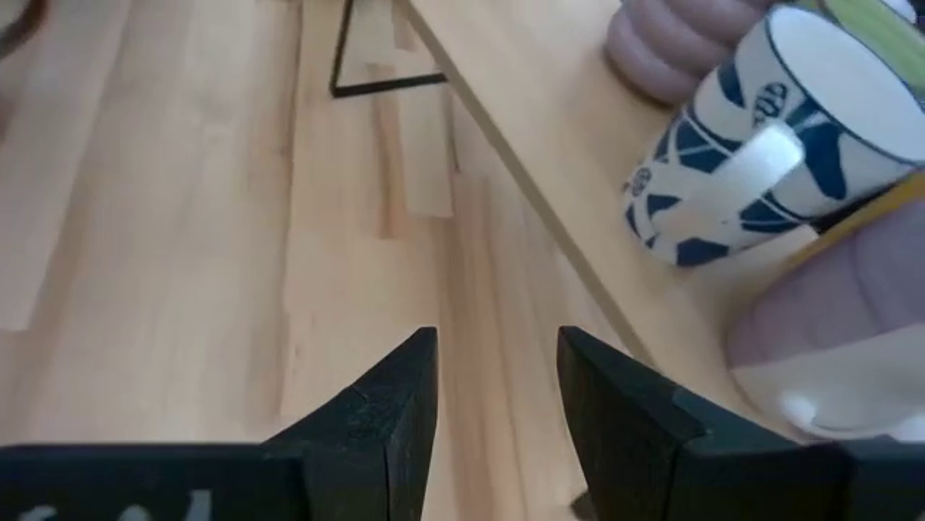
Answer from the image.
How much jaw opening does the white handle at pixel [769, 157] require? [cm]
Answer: About 1.8 centimeters.
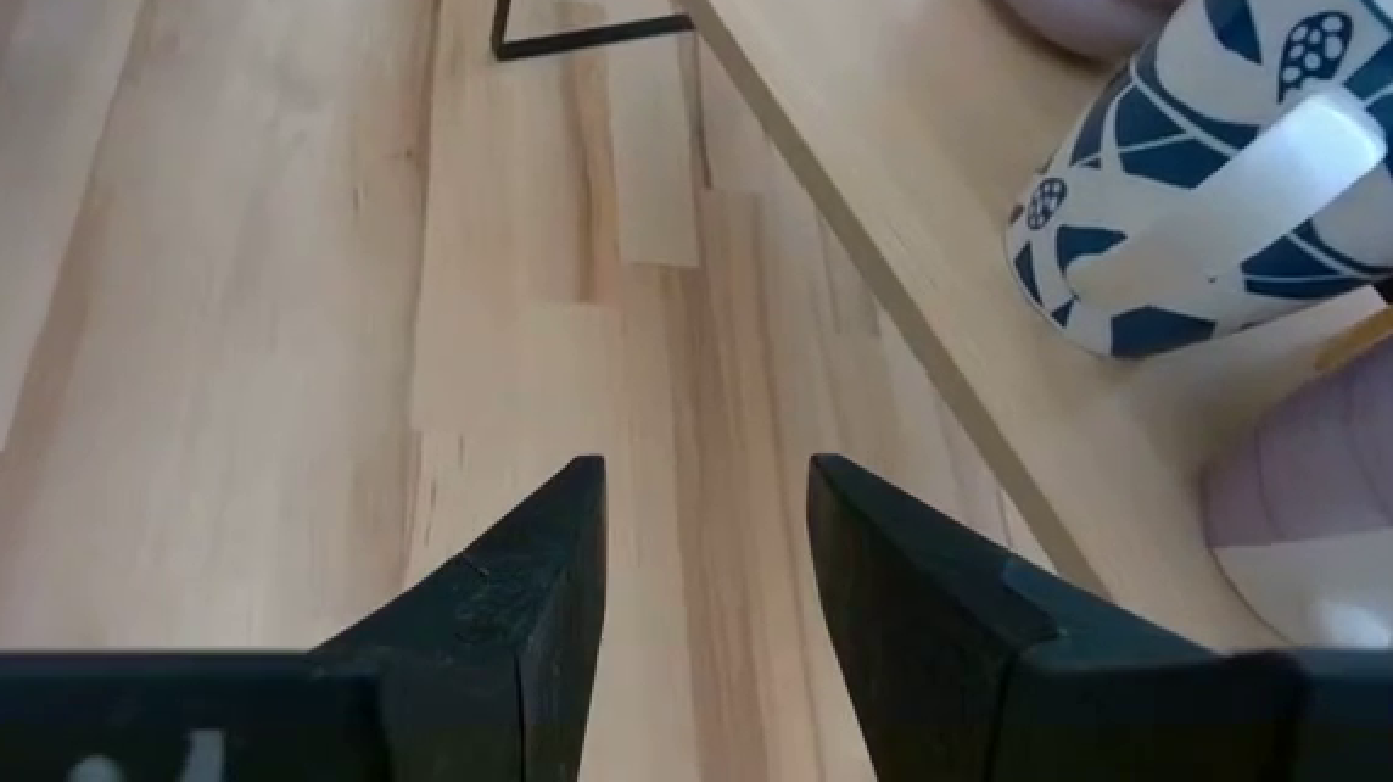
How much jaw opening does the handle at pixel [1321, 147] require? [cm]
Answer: About 1.8 centimeters.
